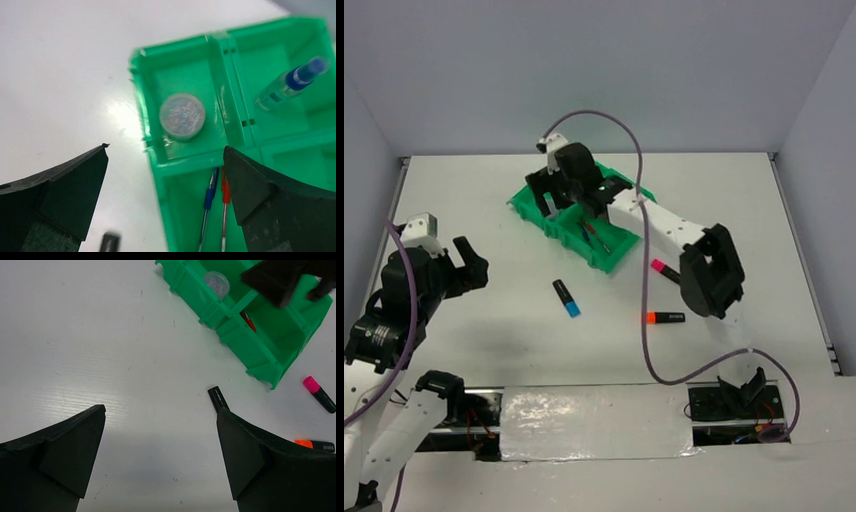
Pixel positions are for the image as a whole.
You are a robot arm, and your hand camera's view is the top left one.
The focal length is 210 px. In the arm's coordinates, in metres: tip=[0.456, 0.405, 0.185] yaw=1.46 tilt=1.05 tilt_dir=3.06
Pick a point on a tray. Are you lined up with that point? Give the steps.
Tray: pixel (142, 105)
Where the gripper would land if lowered vertically: (175, 157)
Offset right in the image ≈ -0.035 m
Offset up in the image ≈ 0.058 m
Image right, in the arm's axes = (cos(yaw), sin(yaw)) = (cos(1.46), sin(1.46)) = (0.111, 0.994)
Image up, in the arm's axes = (-sin(yaw), cos(yaw)) = (-0.994, 0.111)
Move = offset right * image right + offset up * image up = -0.035 * (0.111, 0.994) + 0.058 * (-0.994, 0.111) = (-0.062, -0.028) m
Target = tip + move = (0.456, 0.405) + (-0.062, -0.028) = (0.394, 0.377) m
Length of the move = sqrt((-0.062)^2 + (-0.028)^2) = 0.068 m
Lined up (within 0.02 m)? 0.068 >= 0.02, so no
